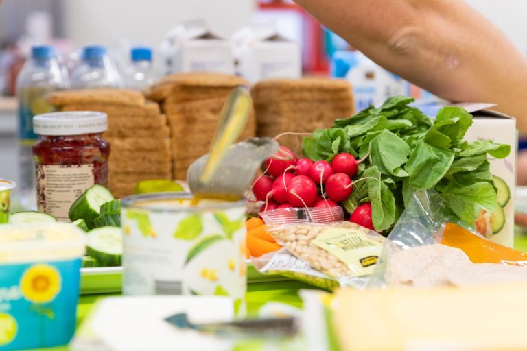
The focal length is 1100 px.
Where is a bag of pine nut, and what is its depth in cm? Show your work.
Position in the image: (320, 247)
Edge pixels: (271, 234), (377, 259)
Size in pixels = √((377 - 271)² + (259 - 234)²) = 109 px
Actual size ≈ 10.9 cm
Depth = focal length × actual size / size in pixels = 1100 × 10.9 / 109 = 110.0 cm
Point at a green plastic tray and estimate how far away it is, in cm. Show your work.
Position in the image: (115, 274)
Edge pixels: (80, 280), (288, 278)
Size in pixels = √((288 - 80)² + (280 - 278)²) = 208 px
Actual size ≈ 20.2 cm
Depth = focal length × actual size / size in pixels = 1100 × 20.2 / 208 = 106.8 cm
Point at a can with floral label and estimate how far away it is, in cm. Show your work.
Position in the image: (184, 246)
Edge pixels: (123, 231), (246, 265)
Size in pixels = √((246 - 123)² + (265 - 231)²) = 128 px
Actual size ≈ 11.0 cm
Depth = focal length × actual size / size in pixels = 1100 × 11.0 / 128 = 94.5 cm
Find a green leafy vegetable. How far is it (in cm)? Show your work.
Position in the image: (410, 160)
Edge pixels: (305, 139), (490, 176)
Size in pixels = √((490 - 305)² + (176 - 139)²) = 189 px
Actual size ≈ 21.3 cm
Depth = focal length × actual size / size in pixels = 1100 × 21.3 / 189 = 124.0 cm
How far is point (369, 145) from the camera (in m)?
1.26
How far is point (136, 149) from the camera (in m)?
1.69
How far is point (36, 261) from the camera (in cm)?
92.8
